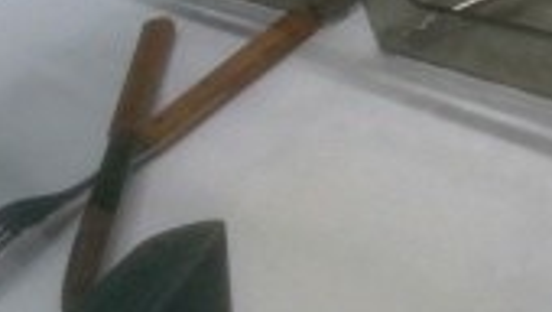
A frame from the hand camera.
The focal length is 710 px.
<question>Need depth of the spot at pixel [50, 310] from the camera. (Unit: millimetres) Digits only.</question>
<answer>271</answer>
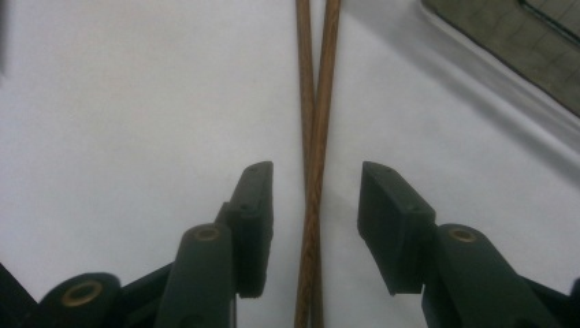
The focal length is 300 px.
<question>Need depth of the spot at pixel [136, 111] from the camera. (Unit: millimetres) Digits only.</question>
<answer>159</answer>
